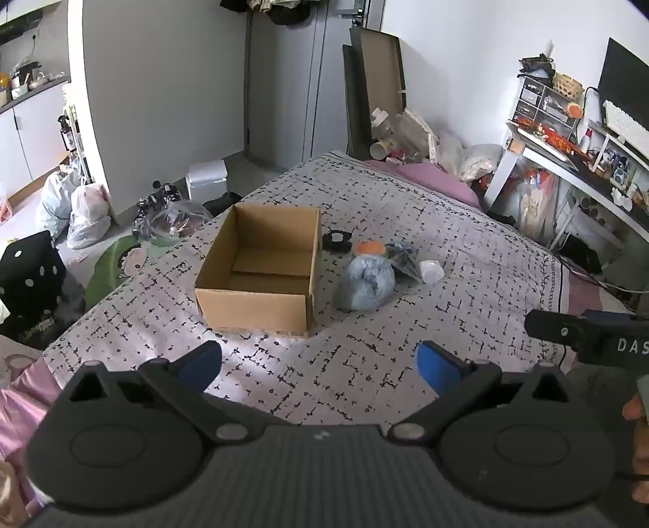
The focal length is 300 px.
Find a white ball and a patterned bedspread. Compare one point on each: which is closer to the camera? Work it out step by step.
White ball: pixel (431, 271), depth ~ 50.2 cm
Patterned bedspread: pixel (365, 358), depth ~ 40.4 cm
Compare the depths: 40.4 < 50.2
Closer to the camera: patterned bedspread
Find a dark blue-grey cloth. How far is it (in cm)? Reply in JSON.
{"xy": [404, 258], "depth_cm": 50.6}
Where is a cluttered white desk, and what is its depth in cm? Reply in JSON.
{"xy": [568, 163], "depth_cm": 55.2}
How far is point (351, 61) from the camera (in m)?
0.776
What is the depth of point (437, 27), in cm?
81.3
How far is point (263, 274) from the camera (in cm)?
50.6
